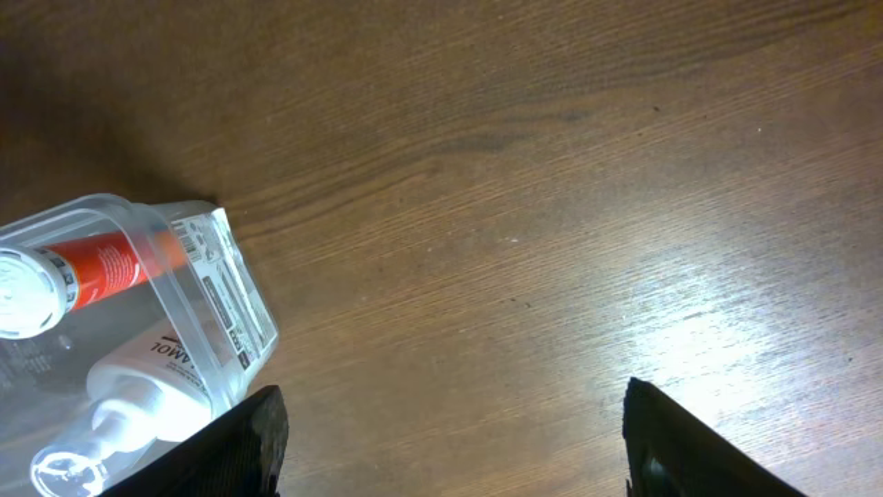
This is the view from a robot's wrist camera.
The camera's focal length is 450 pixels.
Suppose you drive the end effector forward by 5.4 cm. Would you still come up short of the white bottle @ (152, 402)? Yes
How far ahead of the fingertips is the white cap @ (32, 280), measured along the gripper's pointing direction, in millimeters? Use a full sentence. The approach depth from the fingertips to the white cap @ (32, 280) is about 67 mm.
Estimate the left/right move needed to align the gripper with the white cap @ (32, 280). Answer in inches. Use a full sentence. The sideways correction needed to align the end effector with the white cap @ (32, 280) is 5.7 in left.
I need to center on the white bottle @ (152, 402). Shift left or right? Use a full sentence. To line up with the white bottle @ (152, 402), the gripper must shift left.
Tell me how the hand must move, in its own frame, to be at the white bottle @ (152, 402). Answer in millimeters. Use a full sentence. Measured from the fingertips in the gripper frame, the white bottle @ (152, 402) lies 134 mm left, 81 mm down and 86 mm forward.
